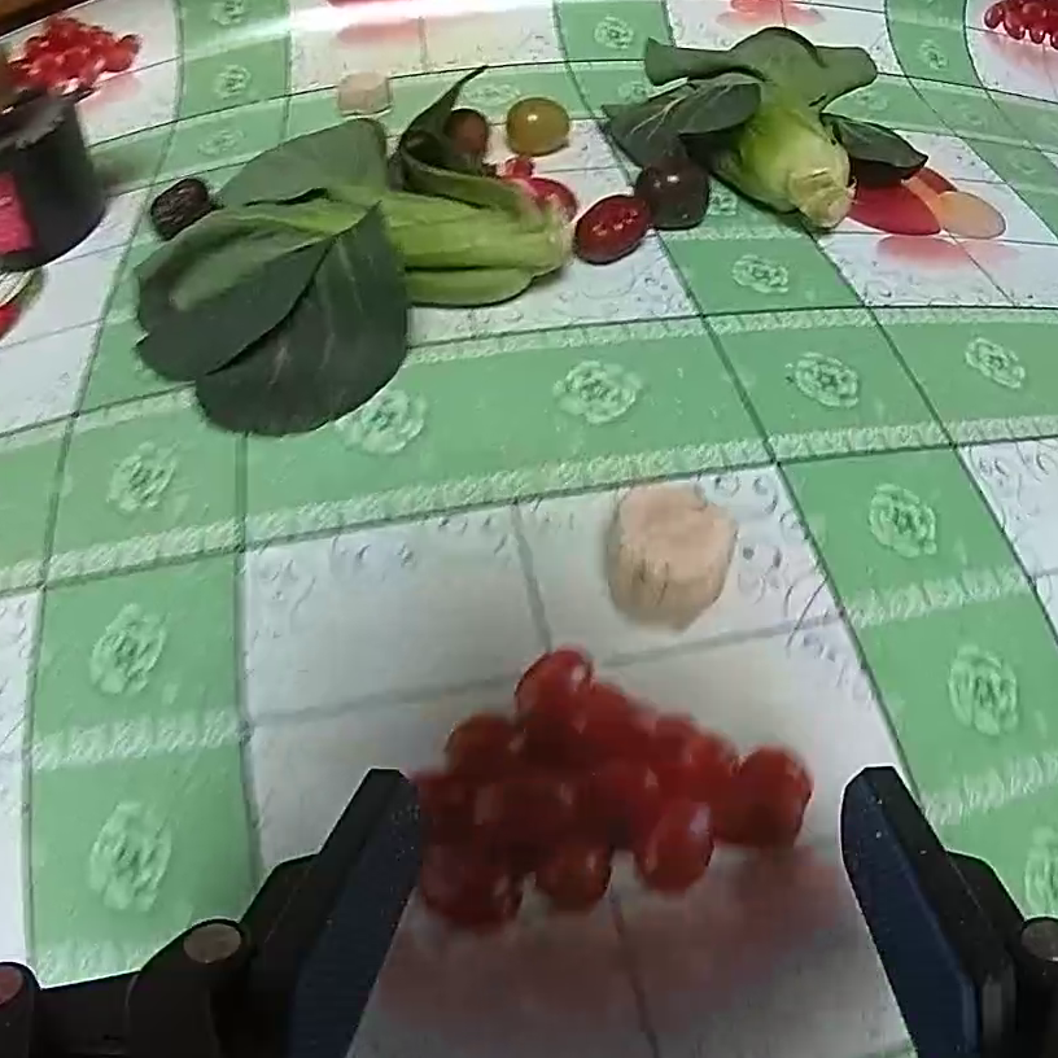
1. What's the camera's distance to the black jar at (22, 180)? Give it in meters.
0.206m
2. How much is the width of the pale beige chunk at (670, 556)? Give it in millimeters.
27mm
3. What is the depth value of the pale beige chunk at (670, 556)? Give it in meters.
0.167m
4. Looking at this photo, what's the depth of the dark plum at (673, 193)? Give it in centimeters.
25.1cm
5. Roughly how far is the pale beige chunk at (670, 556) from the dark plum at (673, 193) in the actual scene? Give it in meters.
0.152m
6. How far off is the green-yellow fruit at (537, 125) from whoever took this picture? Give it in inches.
10.8in
